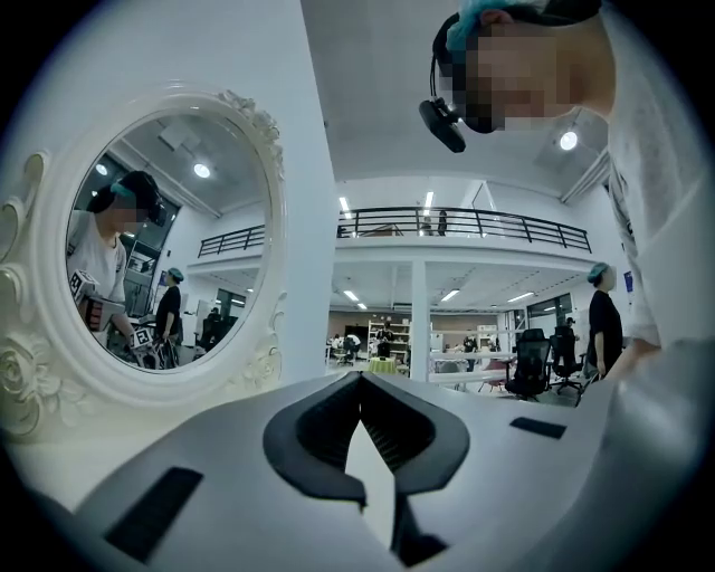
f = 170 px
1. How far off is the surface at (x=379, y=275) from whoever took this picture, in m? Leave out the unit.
3.588
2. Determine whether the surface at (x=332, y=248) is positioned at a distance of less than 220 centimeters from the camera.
Yes.
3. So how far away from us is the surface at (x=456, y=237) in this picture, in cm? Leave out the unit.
284.8
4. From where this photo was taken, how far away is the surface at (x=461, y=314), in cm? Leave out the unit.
543.9
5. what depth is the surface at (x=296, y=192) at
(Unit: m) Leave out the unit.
0.552
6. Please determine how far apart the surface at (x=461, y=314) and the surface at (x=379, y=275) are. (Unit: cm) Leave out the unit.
393.9
